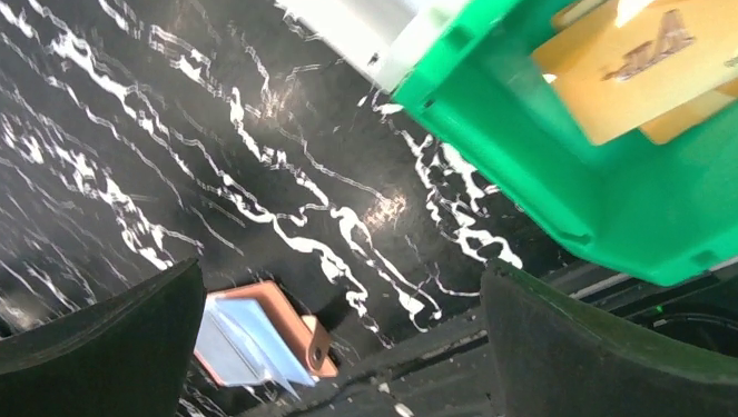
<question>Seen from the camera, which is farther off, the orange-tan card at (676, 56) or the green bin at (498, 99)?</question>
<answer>green bin</answer>
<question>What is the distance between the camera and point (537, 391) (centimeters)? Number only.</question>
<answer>10.7</answer>
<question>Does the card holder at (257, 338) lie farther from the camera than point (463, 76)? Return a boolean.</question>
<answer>true</answer>
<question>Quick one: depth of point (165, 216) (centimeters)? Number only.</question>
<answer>38.4</answer>
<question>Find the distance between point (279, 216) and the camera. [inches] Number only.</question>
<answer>13.3</answer>
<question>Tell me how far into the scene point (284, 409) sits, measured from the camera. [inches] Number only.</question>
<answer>19.4</answer>
